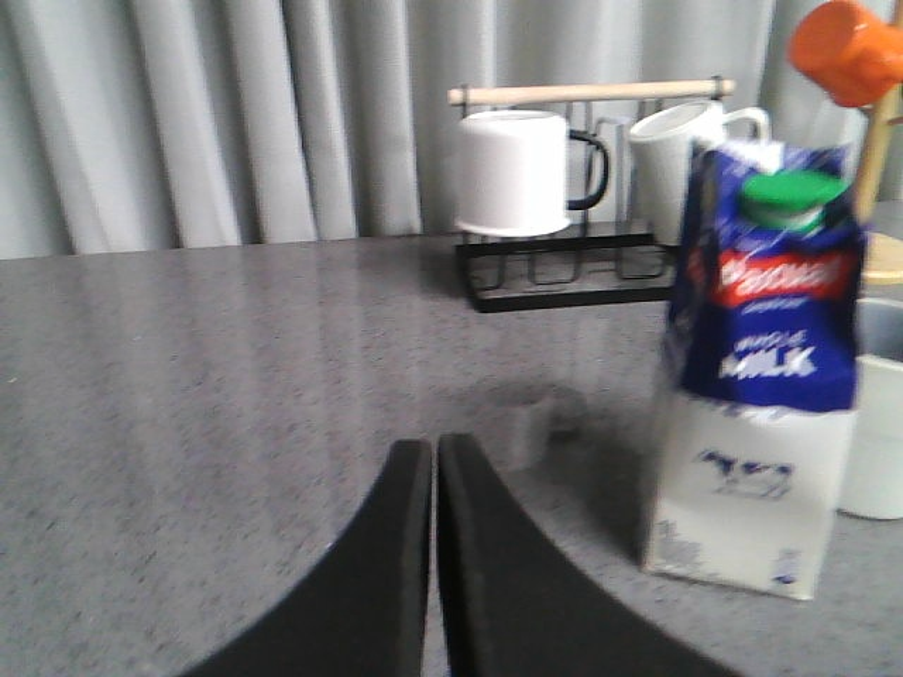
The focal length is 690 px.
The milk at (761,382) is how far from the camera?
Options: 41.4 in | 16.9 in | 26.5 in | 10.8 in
10.8 in
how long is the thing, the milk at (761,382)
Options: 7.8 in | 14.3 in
7.8 in
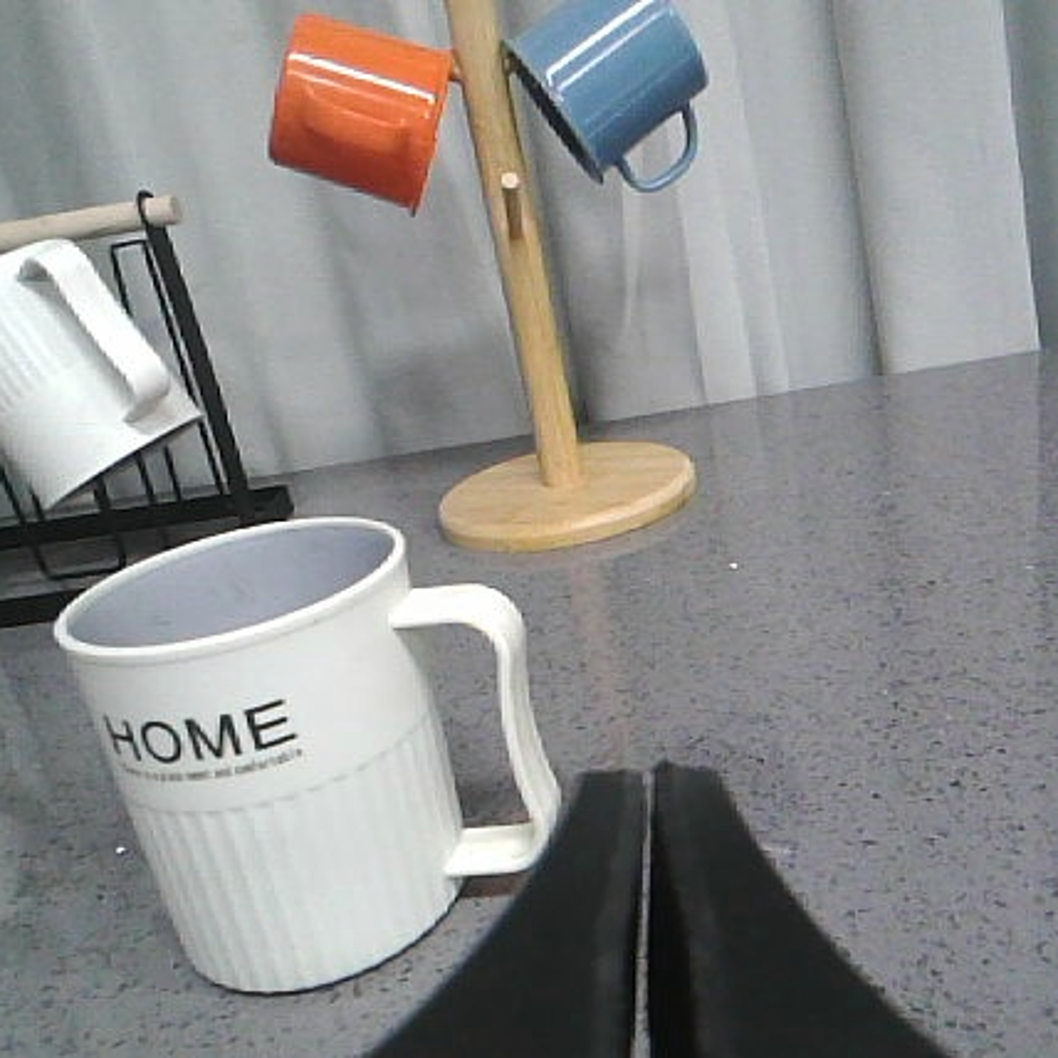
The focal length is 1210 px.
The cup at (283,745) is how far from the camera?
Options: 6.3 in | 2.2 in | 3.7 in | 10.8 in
10.8 in
